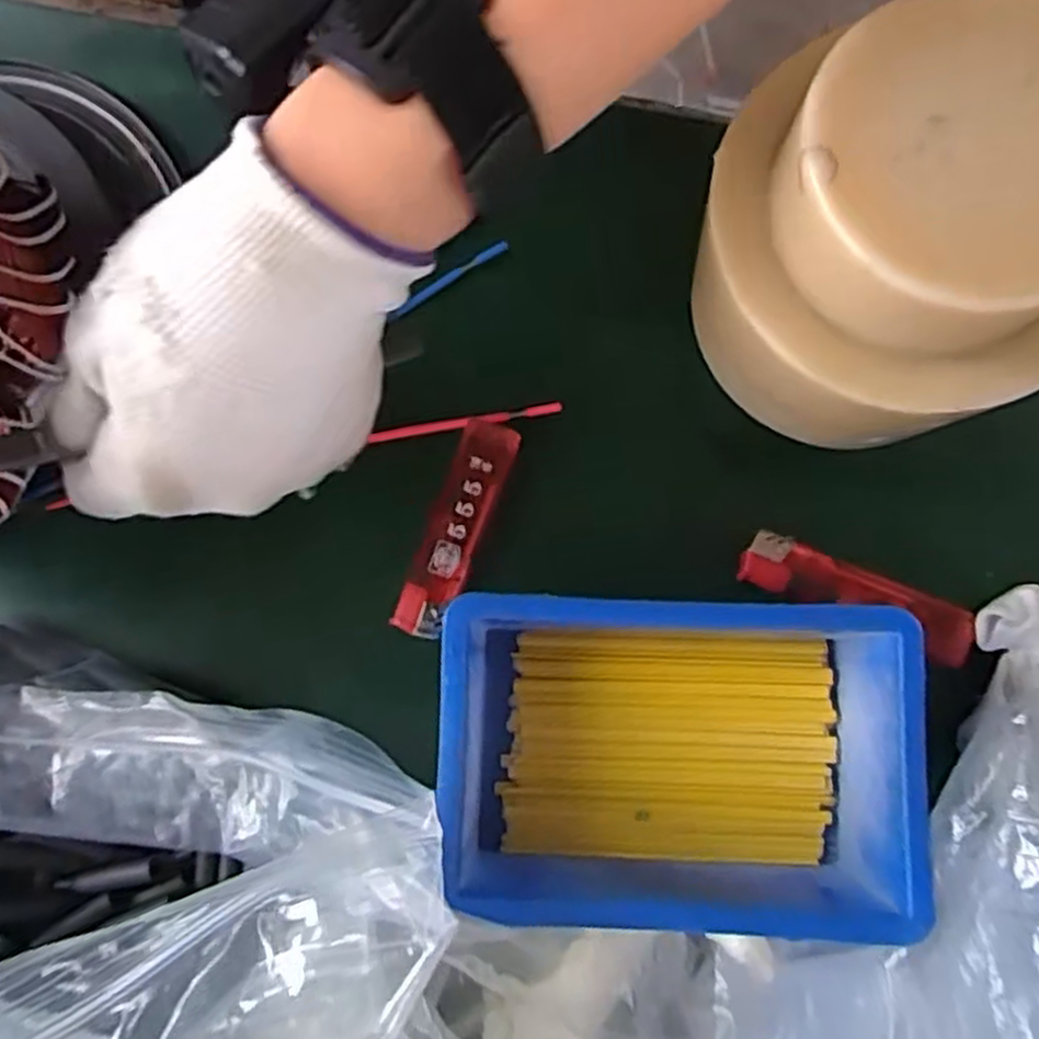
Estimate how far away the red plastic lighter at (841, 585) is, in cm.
29.7
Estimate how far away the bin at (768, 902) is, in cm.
27.1
